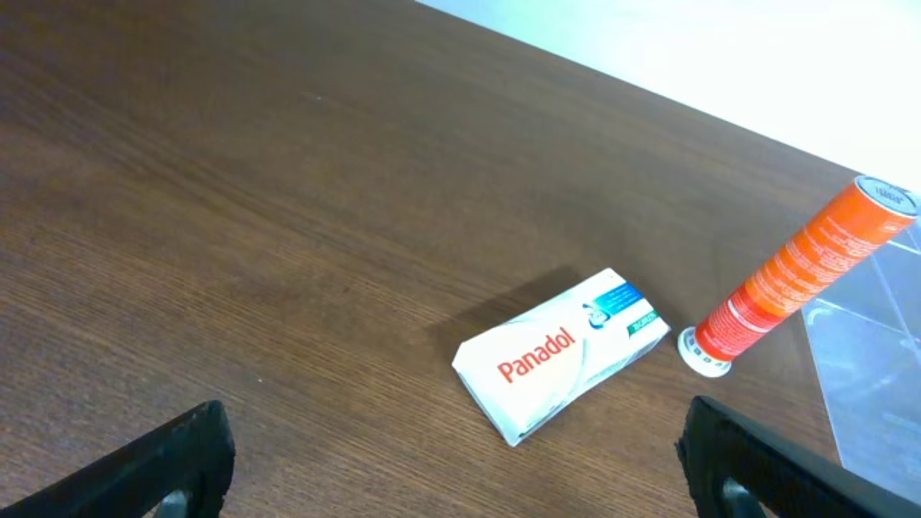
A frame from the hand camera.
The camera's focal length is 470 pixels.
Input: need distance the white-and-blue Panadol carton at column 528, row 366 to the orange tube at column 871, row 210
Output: Straight line: 16.3 cm.
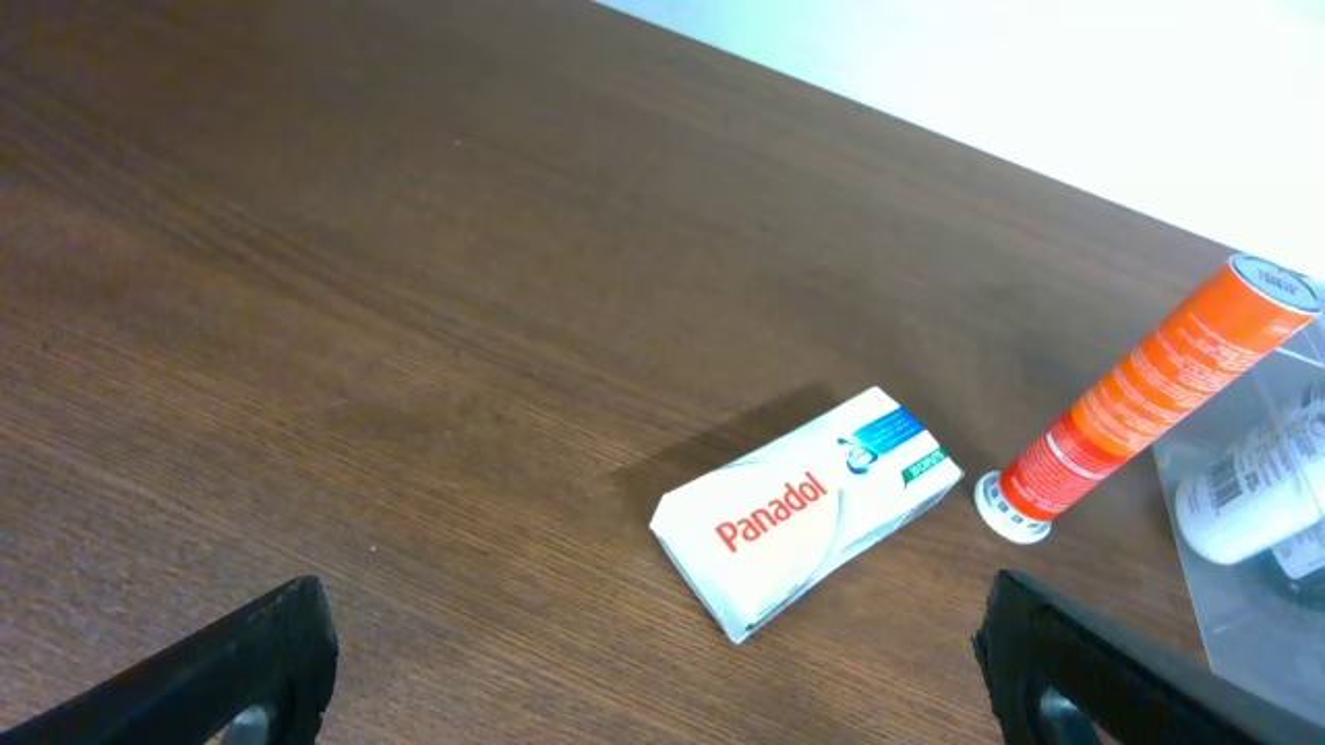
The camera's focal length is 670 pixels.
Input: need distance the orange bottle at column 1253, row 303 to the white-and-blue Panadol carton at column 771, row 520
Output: Straight line: 15.9 cm.
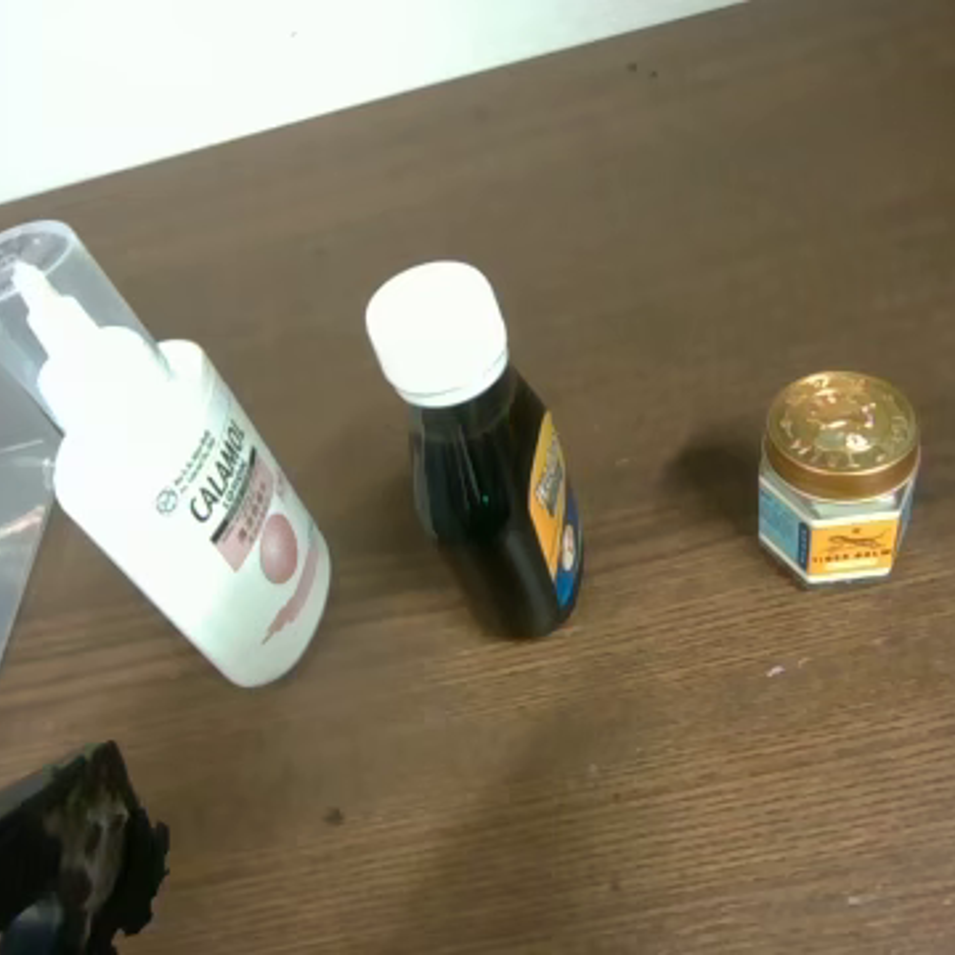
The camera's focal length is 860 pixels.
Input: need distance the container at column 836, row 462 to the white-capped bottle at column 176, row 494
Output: Straight line: 16.5 cm.
